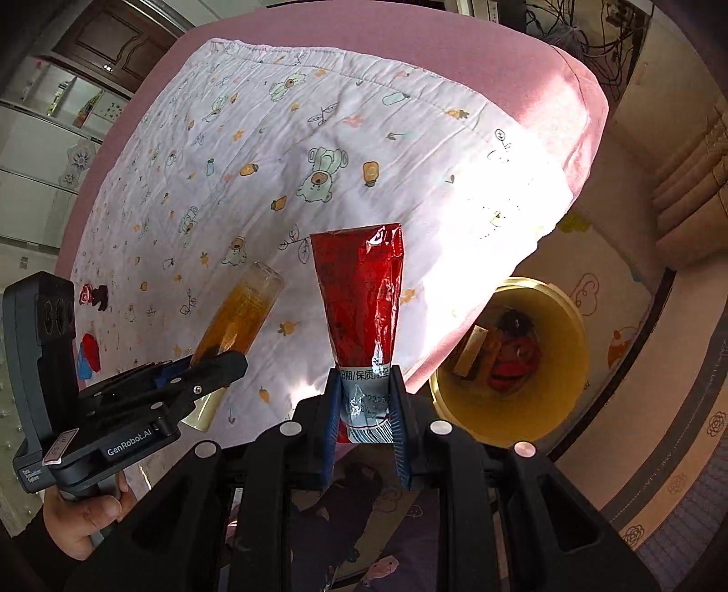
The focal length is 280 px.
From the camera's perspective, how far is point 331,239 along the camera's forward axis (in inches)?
4.59

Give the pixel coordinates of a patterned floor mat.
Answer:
[637, 319]

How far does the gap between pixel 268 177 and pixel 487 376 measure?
614 millimetres

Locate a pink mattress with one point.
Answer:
(455, 50)

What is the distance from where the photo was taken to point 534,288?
0.397 meters

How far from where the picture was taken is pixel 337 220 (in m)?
0.217

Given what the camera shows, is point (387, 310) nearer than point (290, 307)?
Yes

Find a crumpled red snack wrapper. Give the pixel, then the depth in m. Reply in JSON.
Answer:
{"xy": [362, 296], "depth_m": 0.113}

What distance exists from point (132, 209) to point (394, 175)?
570 mm

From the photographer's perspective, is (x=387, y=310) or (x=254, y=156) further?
(x=254, y=156)

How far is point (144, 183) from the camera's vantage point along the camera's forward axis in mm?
409

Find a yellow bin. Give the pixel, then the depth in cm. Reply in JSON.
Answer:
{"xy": [546, 419], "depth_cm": 38.2}

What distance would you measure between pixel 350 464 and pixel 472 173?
80.7cm

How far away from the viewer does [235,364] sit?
157 mm

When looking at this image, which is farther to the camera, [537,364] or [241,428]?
[537,364]

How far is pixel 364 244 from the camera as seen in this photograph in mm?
111

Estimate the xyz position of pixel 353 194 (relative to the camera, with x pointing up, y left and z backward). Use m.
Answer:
(0.090, 0.007, -0.213)

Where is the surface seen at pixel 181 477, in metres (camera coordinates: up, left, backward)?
(-0.044, 0.046, -0.050)

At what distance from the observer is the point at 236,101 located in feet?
1.015

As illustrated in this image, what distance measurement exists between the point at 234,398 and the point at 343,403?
18.9 cm

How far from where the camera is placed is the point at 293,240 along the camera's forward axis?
0.765ft
